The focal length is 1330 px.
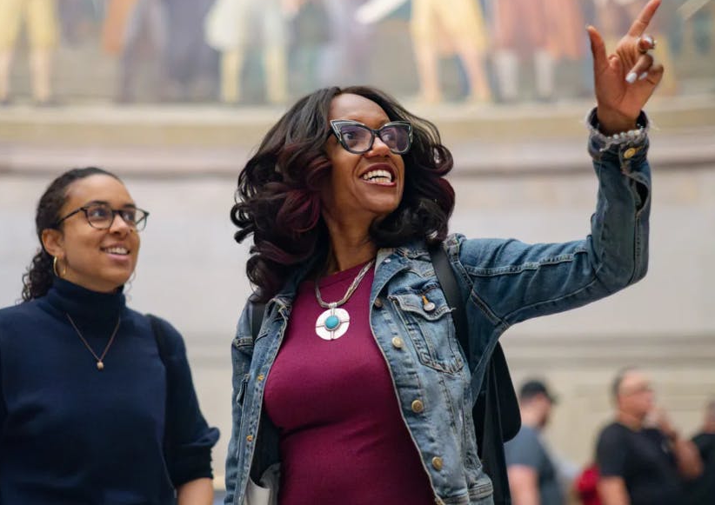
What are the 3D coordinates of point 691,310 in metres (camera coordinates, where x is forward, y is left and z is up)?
(12.29, -3.09, -0.54)

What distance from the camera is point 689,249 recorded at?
1242 cm

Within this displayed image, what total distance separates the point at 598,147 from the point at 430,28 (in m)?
11.7

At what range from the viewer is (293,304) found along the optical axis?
268 centimetres

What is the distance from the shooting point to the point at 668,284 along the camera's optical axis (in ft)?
40.7

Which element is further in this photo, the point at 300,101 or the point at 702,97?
the point at 702,97

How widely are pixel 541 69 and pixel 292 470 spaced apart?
11.4 m

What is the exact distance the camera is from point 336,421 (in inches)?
97.3

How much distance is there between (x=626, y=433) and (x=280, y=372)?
4.43 metres

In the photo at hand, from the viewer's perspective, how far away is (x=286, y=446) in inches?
101

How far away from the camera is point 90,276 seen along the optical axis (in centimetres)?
343

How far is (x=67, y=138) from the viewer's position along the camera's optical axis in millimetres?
13468

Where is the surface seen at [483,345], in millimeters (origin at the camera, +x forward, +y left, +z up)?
(2526, -239, -177)

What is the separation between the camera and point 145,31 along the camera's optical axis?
1378 cm

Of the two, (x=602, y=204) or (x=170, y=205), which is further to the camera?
(x=170, y=205)

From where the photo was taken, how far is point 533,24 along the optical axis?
13.5m

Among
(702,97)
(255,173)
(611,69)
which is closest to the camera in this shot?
(611,69)

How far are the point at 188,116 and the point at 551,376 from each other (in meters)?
4.55

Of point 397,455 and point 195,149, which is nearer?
point 397,455

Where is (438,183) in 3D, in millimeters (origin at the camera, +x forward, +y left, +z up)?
(2677, -164, 138)

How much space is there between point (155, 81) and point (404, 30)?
8.61ft

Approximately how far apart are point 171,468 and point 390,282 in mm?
1150

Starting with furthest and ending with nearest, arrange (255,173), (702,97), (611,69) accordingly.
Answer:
(702,97), (255,173), (611,69)
